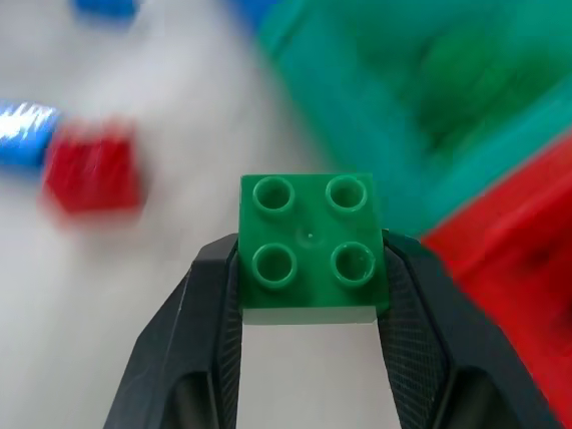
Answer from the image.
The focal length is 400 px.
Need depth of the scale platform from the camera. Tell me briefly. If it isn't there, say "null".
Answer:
null
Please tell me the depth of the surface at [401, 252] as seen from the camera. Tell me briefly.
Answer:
The depth is 8.0 centimetres.
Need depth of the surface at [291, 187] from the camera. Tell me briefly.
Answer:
9.1 centimetres, roughly.
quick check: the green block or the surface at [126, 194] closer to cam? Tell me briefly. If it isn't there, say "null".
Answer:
Looks like the green block.
